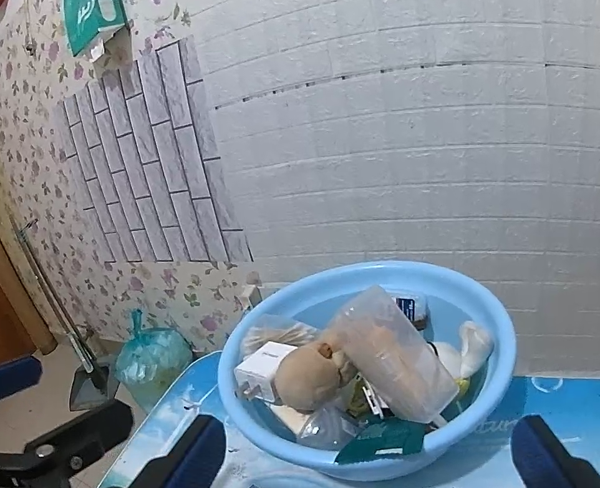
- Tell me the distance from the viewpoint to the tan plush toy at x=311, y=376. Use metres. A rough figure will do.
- 0.25 m
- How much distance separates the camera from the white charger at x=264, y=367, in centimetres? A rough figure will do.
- 29 cm
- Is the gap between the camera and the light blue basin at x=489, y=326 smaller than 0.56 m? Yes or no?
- Yes
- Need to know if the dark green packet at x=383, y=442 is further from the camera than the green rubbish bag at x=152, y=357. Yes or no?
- No
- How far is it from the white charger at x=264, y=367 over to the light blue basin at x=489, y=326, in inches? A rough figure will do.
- 8 in
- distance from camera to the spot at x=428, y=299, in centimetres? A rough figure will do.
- 38 cm
